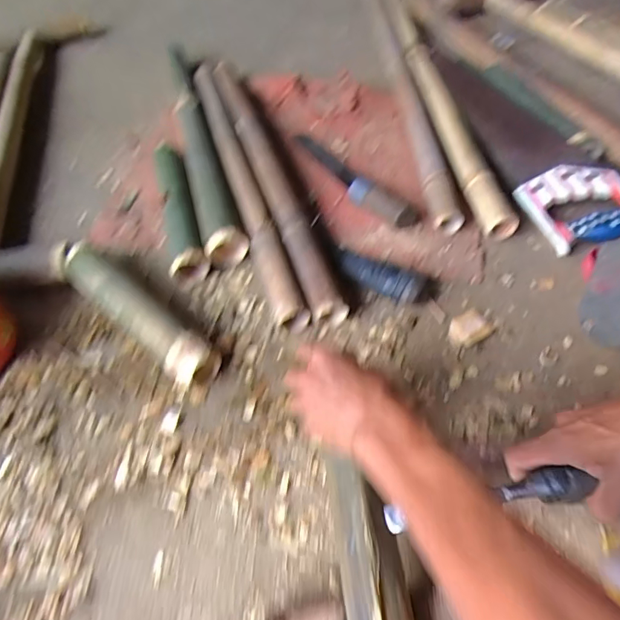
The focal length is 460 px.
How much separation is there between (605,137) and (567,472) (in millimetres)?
528

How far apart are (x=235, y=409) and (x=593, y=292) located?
44.1 centimetres

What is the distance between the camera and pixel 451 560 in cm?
20.6

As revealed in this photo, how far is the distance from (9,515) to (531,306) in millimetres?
614

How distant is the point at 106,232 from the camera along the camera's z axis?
0.685m

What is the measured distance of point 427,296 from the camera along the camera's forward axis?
0.577 metres

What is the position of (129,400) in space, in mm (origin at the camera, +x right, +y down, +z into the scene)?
(-209, 105, 533)

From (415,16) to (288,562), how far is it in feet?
3.213

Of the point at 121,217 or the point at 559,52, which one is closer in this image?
the point at 121,217

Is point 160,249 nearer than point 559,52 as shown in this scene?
Yes

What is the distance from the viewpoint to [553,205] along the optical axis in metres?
0.615

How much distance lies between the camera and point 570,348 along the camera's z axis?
1.692 ft

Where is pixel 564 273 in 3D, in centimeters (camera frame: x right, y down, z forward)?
(32.1, -4.6, 57.1)

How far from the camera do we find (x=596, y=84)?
759mm

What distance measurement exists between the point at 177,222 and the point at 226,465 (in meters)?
0.342

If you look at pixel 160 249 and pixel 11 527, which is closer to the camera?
pixel 11 527

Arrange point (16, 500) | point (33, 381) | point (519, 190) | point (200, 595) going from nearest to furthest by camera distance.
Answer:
point (200, 595), point (16, 500), point (33, 381), point (519, 190)

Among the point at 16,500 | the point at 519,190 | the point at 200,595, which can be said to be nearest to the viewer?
the point at 200,595

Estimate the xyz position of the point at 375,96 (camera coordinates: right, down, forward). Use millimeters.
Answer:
(115, -374, 794)

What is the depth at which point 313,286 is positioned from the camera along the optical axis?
554 millimetres

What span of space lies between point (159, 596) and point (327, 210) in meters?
0.503

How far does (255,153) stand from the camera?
70.2 cm

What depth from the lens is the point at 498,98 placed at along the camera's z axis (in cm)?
72.6
